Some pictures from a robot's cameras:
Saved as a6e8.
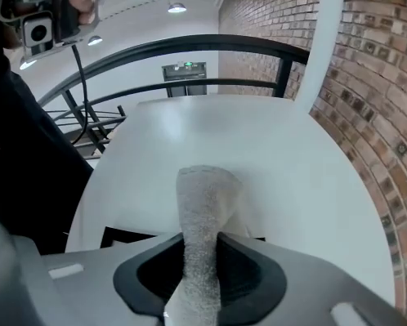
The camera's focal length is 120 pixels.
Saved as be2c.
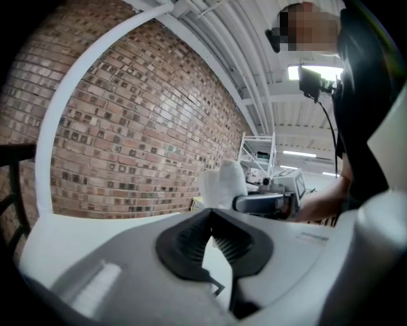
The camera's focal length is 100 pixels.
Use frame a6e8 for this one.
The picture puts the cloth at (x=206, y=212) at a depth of 9.9 centimetres.
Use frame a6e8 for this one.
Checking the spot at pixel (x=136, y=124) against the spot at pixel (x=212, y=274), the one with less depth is the spot at pixel (x=212, y=274).
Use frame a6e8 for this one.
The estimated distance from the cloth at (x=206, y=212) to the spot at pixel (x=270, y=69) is 138.3 centimetres.
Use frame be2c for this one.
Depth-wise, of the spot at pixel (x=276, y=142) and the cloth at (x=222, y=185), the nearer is the cloth at (x=222, y=185).
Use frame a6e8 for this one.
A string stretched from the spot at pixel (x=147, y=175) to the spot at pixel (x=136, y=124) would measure 18.8 centimetres.
